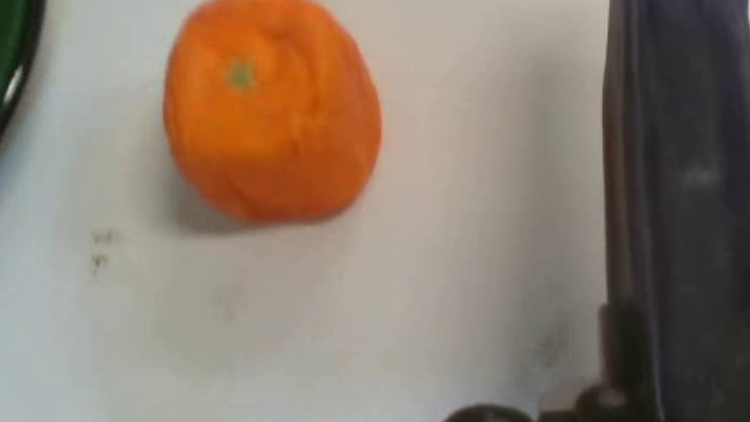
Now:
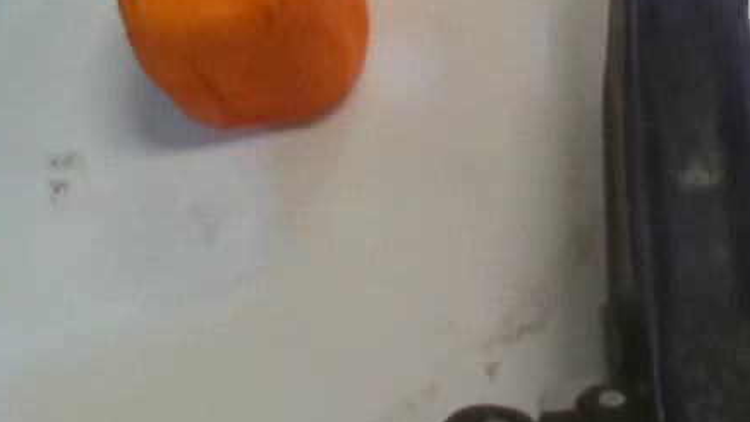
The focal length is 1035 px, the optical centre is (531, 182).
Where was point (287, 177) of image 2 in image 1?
[300, 267]
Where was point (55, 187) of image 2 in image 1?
[96, 260]
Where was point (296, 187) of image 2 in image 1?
[307, 277]
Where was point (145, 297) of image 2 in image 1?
[172, 367]
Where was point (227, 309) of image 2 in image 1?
[241, 383]
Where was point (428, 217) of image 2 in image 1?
[419, 313]
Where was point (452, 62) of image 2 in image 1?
[450, 172]
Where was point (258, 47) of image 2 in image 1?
[283, 170]
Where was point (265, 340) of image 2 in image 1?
[272, 413]
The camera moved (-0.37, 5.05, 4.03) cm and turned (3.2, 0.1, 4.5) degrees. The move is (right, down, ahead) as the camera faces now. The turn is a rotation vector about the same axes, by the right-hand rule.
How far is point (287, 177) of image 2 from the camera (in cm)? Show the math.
In image 1: (300, 267)
Lens distortion: small
With the camera's turn undone = (300, 267) rotated by (-3.2, -0.1, -4.5) degrees = (306, 344)
Shift in y = 344 - 177 = 167 px
Pixels from centre = 344 - 182 = 162 px
Depth = (focal length · move down - pixels from centre · move ahead) / shift = (1035 · 5.05 - 162 · 4.03) / 167 = (5226.75 - 652.86) / 167 = 4573.89 / 167 = 27.4 cm
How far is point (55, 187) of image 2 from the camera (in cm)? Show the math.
In image 1: (96, 260)
Lens distortion: small
With the camera's turn undone = (96, 260) rotated by (-3.2, -0.1, -4.5) degrees = (101, 353)
Shift in y = 353 - 187 = 166 px
Pixels from centre = 353 - 182 = 171 px
Depth = (focal length · move down - pixels from centre · move ahead) / shift = (1035 · 5.05 - 171 · 4.03) / 166 = (5226.75 - 689.13) / 166 = 4537.62 / 166 = 27.3 cm
